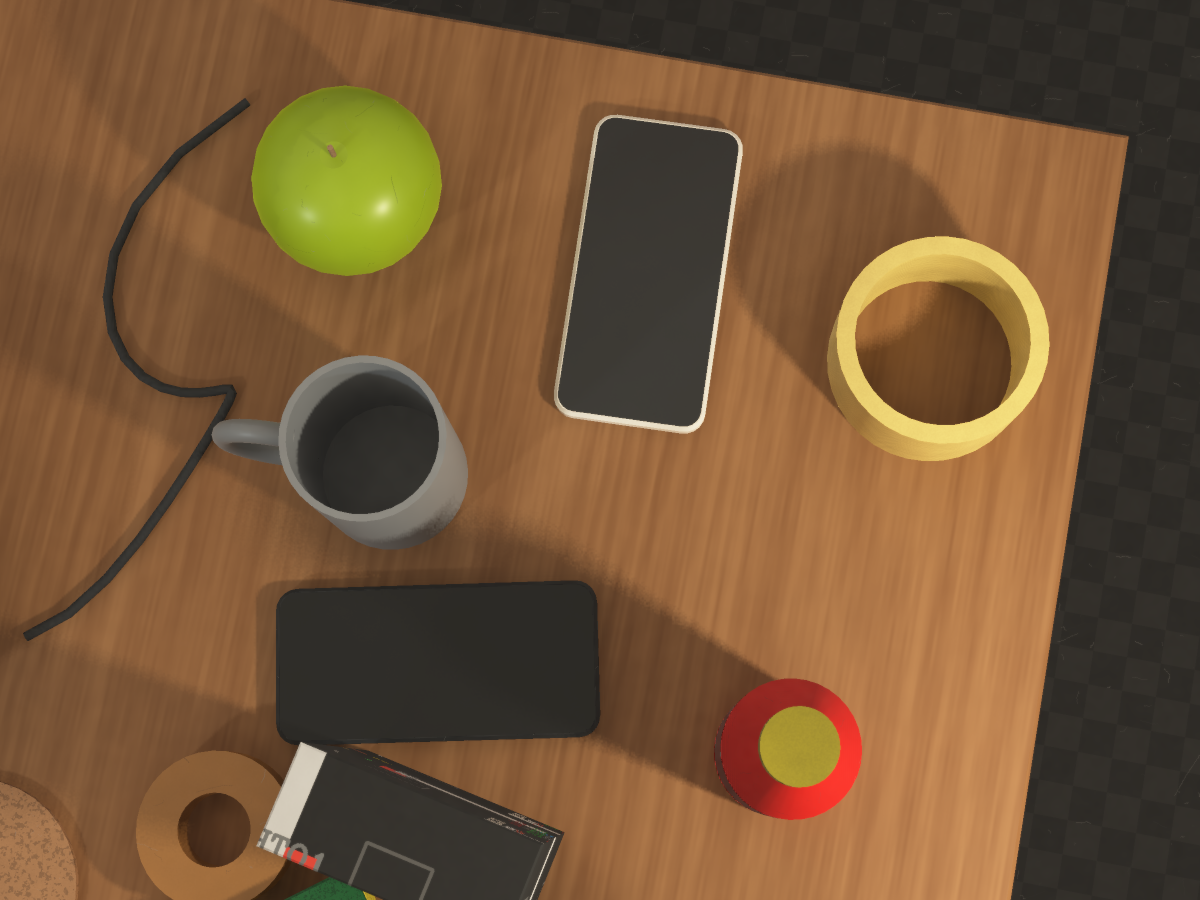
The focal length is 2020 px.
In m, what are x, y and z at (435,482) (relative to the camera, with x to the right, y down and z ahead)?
(-0.067, 0.013, 0.826)

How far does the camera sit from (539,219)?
3.082 feet

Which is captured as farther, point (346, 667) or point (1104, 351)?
point (1104, 351)

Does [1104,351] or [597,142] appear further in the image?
[1104,351]

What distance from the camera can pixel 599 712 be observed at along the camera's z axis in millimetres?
895

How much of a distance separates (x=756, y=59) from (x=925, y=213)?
0.865m

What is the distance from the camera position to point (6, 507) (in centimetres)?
92.3

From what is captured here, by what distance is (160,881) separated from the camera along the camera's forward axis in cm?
87.5

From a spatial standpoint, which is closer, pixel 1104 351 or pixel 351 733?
pixel 351 733

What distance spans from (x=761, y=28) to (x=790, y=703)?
1.101m

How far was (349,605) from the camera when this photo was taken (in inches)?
35.58

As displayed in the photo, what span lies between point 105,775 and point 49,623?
73mm

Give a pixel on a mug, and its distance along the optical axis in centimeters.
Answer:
(363, 451), 91.9 centimeters

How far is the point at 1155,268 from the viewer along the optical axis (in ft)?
5.675

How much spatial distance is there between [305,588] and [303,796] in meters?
0.203

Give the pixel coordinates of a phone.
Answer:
(437, 663)

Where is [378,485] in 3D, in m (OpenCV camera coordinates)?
(-0.100, 0.016, 0.917)

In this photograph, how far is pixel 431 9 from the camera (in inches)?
70.23

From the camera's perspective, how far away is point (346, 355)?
93.1 cm
